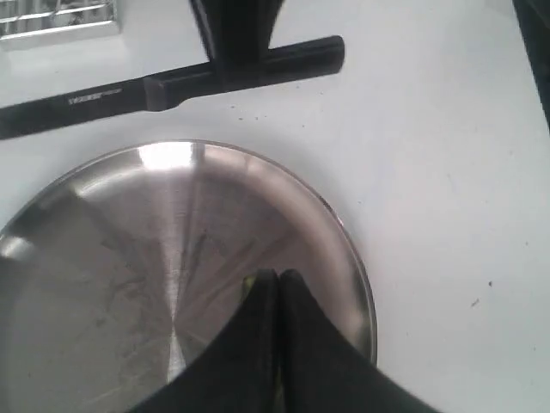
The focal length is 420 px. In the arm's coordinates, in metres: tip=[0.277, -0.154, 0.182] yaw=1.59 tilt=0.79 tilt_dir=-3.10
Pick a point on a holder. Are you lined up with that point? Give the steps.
Holder: pixel (51, 17)
Where the gripper would land, going straight down: (283, 345)
Gap right in the image: about -0.200 m
Gap up in the image: about 0.271 m
Image right, in the arm's axes = (cos(yaw), sin(yaw)) = (cos(1.59), sin(1.59)) = (-0.019, 1.000)
Image up, in the arm's axes = (-sin(yaw), cos(yaw)) = (-1.000, -0.019)
Move = gap right * image right + gap up * image up = -0.200 * (-0.019, 1.000) + 0.271 * (-1.000, -0.019) = (-0.267, -0.205) m
New position = tip + move = (0.277, -0.154) + (-0.267, -0.205) = (0.010, -0.359) m
Distance to move = sqrt((-0.267)^2 + (-0.205)^2) = 0.337 m
Lined up (within 0.02 m)? 0.337 >= 0.02, so no
